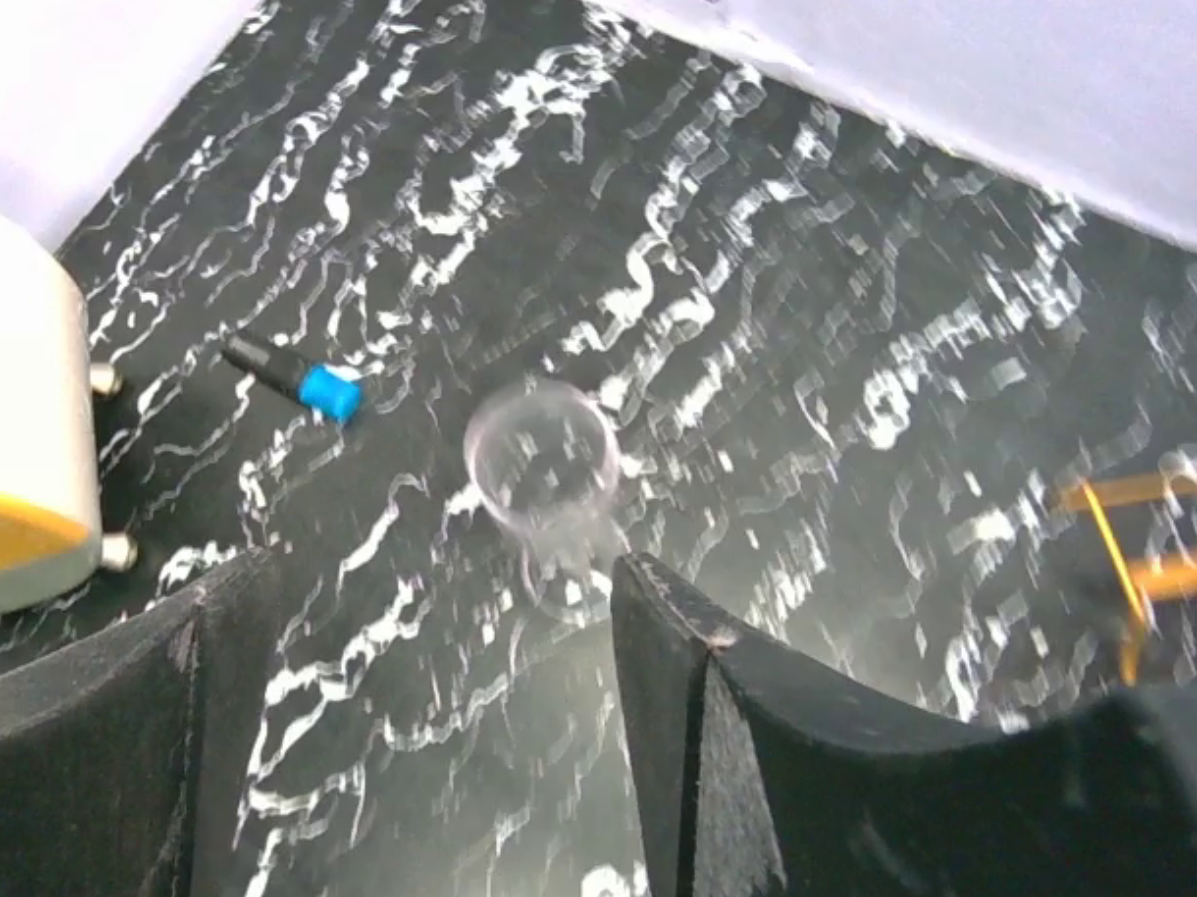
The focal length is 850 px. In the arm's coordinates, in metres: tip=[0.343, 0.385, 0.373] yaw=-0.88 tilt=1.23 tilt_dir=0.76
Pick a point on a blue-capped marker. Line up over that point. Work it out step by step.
Blue-capped marker: pixel (279, 369)
Spot straight below the gripper: (593, 712)
Error right in the picture ≈ -0.192 m
Error up in the picture ≈ 0.220 m
Picture right, in the arm's axes = (cos(yaw), sin(yaw)) = (cos(-0.88), sin(-0.88)) = (0.637, -0.771)
Picture up, in the arm's axes = (-sin(yaw), cos(yaw)) = (0.771, 0.637)
Move = error right × picture right + error up × picture up = -0.192 × (0.637, -0.771) + 0.220 × (0.771, 0.637) = (0.047, 0.288) m
New position = tip + move = (0.343, 0.385) + (0.047, 0.288) = (0.390, 0.673) m
Length of the move = √(0.047² + 0.288²) = 0.292 m
Lined up to begin with (within 0.02 m)? 0.292 ≥ 0.02, so no
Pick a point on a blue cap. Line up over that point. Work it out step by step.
Blue cap: pixel (330, 391)
Spot straight below the gripper: (593, 712)
Error right in the picture ≈ -0.155 m
Error up in the picture ≈ 0.201 m
Picture right, in the arm's axes = (cos(yaw), sin(yaw)) = (cos(-0.88), sin(-0.88)) = (0.637, -0.771)
Picture up, in the arm's axes = (-sin(yaw), cos(yaw)) = (0.771, 0.637)
Move = error right × picture right + error up × picture up = -0.155 × (0.637, -0.771) + 0.201 × (0.771, 0.637) = (0.056, 0.248) m
New position = tip + move = (0.343, 0.385) + (0.056, 0.248) = (0.399, 0.633) m
Length of the move = √(0.056² + 0.248²) = 0.254 m
Lined up to begin with (within 0.02 m)? 0.254 ≥ 0.02, so no
